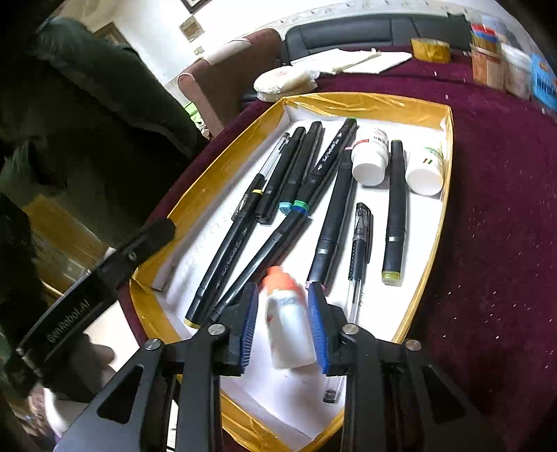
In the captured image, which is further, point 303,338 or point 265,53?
point 265,53

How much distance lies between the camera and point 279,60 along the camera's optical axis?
1.24m

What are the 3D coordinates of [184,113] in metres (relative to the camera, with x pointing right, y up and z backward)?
(-0.221, 0.282, -0.404)

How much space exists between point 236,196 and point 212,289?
0.11 meters

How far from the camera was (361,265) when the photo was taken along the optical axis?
0.14 metres

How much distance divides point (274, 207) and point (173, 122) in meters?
0.34

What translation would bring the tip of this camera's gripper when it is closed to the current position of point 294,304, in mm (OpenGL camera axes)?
(7, -4, 10)

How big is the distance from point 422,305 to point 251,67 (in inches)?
64.21

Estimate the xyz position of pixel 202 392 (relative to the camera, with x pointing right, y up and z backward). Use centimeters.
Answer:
(-2.2, -4.6, -4.6)

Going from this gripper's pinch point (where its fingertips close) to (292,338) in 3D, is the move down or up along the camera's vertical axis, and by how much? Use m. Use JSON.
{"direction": "down", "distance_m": 0.019}

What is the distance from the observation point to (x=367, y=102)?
198 millimetres

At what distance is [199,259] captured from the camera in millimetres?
211

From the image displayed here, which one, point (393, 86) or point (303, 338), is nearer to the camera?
point (303, 338)

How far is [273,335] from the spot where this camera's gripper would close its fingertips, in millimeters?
27

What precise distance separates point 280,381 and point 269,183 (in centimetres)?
17.7

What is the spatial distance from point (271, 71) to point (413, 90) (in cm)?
28.1

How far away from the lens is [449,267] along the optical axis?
0.12 meters

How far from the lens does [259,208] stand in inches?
7.81

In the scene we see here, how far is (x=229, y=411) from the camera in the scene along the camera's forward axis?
97 mm

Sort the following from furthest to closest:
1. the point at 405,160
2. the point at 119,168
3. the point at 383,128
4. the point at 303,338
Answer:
the point at 119,168 > the point at 383,128 > the point at 405,160 > the point at 303,338

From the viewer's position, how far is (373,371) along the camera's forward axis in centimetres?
5.4

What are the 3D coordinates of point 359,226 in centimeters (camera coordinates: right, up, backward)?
(5.9, 0.7, -15.1)

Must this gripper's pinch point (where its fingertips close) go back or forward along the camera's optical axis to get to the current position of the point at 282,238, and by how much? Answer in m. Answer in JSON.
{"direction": "forward", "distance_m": 0.040}

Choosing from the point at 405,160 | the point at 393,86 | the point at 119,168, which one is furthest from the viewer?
the point at 119,168

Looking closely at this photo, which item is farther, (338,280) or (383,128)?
(383,128)

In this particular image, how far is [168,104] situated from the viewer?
1.161ft

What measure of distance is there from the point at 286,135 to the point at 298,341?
24.6 centimetres
